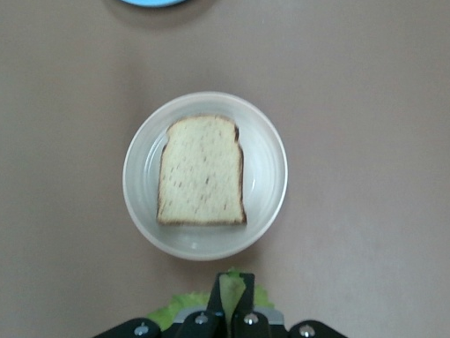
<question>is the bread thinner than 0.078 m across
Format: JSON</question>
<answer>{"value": false}</answer>
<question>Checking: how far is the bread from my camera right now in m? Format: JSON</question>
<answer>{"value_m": 0.413}</answer>
